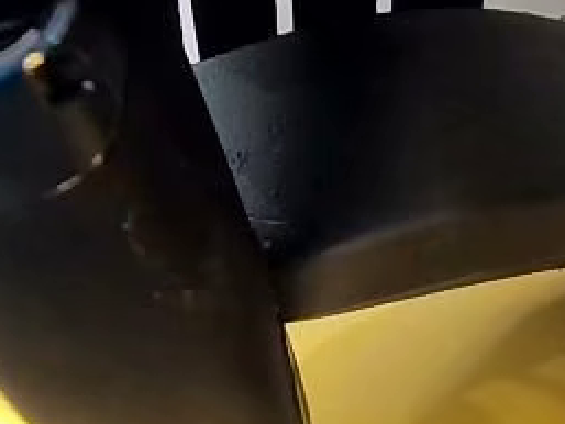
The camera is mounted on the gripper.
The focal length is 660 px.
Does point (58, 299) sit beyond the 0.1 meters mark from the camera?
no

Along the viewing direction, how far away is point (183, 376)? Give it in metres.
about 0.068 meters

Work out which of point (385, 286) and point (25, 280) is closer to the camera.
point (25, 280)

